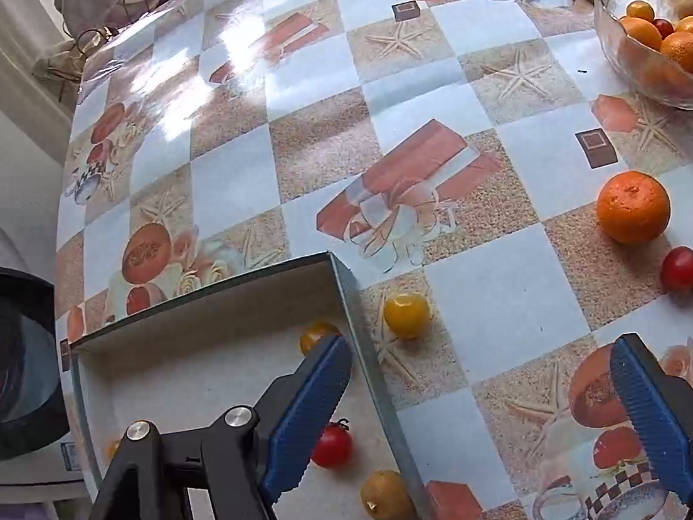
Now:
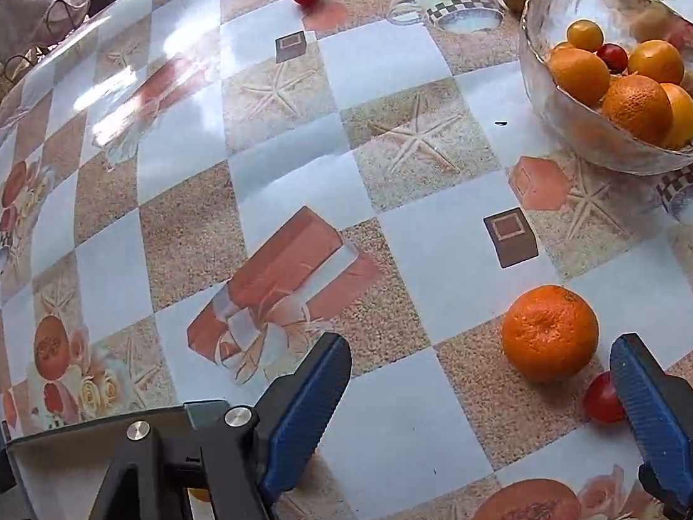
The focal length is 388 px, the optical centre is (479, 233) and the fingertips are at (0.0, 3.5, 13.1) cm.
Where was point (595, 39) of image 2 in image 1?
[648, 14]
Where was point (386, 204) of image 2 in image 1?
[500, 120]
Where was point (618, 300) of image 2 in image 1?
[680, 199]
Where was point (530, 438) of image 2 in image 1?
[619, 303]
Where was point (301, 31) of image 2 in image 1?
[414, 1]
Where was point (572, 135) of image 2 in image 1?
[637, 76]
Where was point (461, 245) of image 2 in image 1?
[560, 151]
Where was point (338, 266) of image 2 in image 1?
[463, 161]
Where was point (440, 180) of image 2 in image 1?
[541, 106]
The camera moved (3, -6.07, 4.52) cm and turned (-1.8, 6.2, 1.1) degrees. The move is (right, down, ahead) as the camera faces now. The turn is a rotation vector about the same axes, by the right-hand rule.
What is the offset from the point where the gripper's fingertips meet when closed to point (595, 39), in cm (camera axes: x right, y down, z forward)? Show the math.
Same point in image 1: (648, 14)
Lens distortion: too large to triangulate
Depth by eye ≈ 19.9 cm
Right of the camera ≈ 6.8 cm
Down from the camera ≈ -11.3 cm
From the fingertips = (right, down, depth) − fingertips = (6.8, -11.3, 19.9) − (0.0, 3.5, 13.1) = (6.8, -14.8, 6.8) cm
Between the fingers? no
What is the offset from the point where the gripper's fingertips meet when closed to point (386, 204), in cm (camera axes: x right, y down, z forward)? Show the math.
Same point in image 1: (500, 120)
Lens distortion: small
With the camera's turn undone = (500, 120) rotated by (1.8, -6.2, -1.1) degrees = (456, 107)
Shift in y = 107 − 204 = -97 px
Pixels from centre = 107 − 233 = -126 px
Depth = (focal length × move down − pixels from centre × move ahead) ÷ shift = (388 × (-6.07) − (-126) × 4.52) ÷ (-97) = (-2355.16 − (-569.52)) ÷ (-97) = -1785.64 ÷ (-97) = 18.4 cm
Right of the camera = (x − centre x) × depth ÷ focal length = (386 − 479) × 18.4 ÷ 388 = -4.4 cm
Down from the camera = (y − centre y) × depth ÷ focal length = (204 − 233) × 18.4 ÷ 388 = -1.4 cm
From the fingertips = (right, down, depth) − fingertips = (-4.4, -1.4, 18.4) − (0.0, 3.5, 13.1) = (-4.4, -4.9, 5.3) cm
Between the fingers? no
